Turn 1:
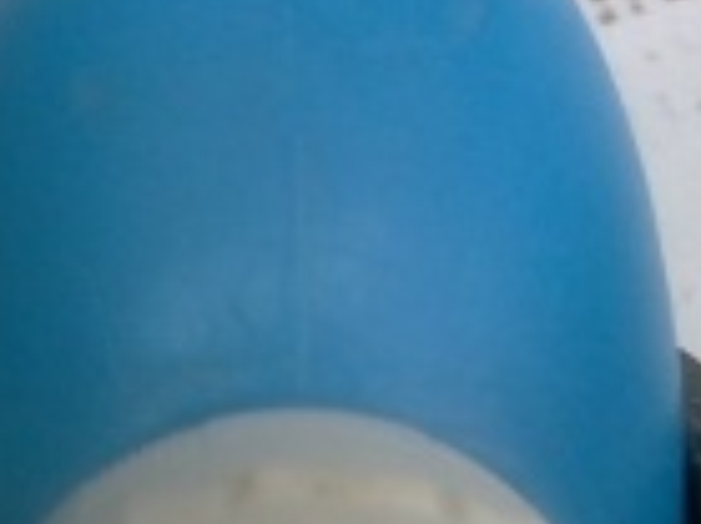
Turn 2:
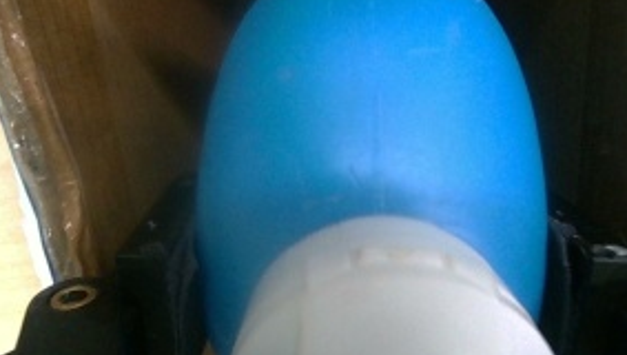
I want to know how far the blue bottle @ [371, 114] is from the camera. about 71 millimeters
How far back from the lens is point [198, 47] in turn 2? about 151 millimeters
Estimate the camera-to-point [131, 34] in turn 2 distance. about 102 millimeters
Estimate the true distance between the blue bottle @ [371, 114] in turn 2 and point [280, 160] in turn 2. about 15 millimeters
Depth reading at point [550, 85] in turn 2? about 110 millimeters
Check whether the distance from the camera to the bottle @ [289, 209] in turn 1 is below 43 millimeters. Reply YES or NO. NO
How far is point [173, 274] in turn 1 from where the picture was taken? about 71 millimeters
